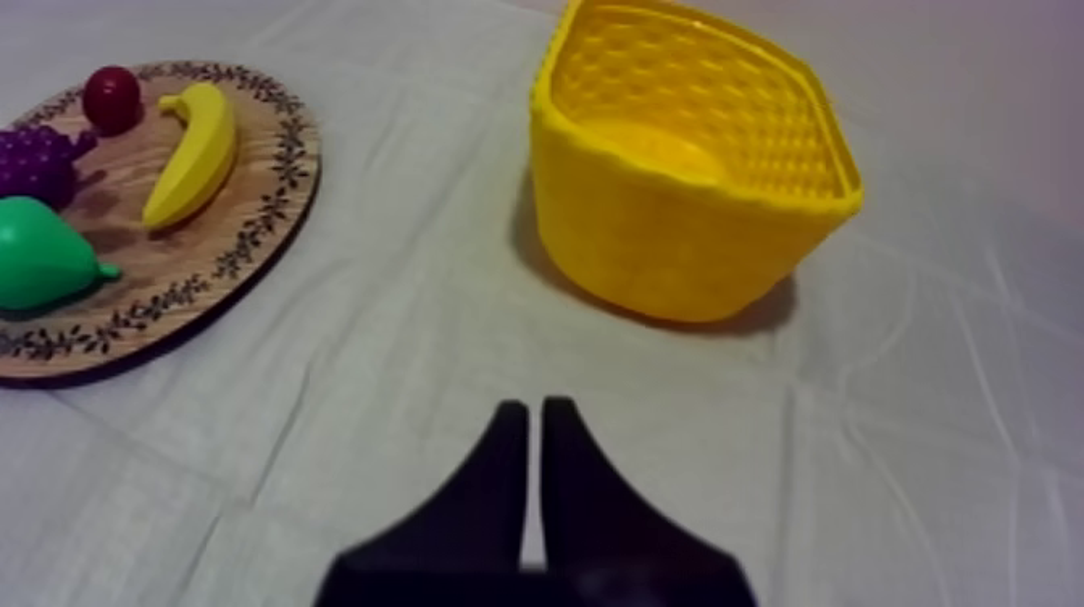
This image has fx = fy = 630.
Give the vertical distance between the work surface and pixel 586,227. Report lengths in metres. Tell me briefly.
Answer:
Its height is 0.06 m.
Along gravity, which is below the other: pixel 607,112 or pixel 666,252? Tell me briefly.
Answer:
Pixel 607,112 is lower.
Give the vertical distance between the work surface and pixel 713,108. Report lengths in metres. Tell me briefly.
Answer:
It's 0.04 m up.
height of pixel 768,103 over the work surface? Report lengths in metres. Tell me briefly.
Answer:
It's 0.07 m up.
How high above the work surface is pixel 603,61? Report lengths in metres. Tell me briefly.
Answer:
Its height is 0.06 m.
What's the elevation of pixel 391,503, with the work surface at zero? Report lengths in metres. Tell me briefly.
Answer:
It's 0.00 m up.
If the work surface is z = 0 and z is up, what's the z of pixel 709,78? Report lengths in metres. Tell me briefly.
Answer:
Its height is 0.06 m.
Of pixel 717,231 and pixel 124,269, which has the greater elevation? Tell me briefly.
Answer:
It's pixel 717,231.
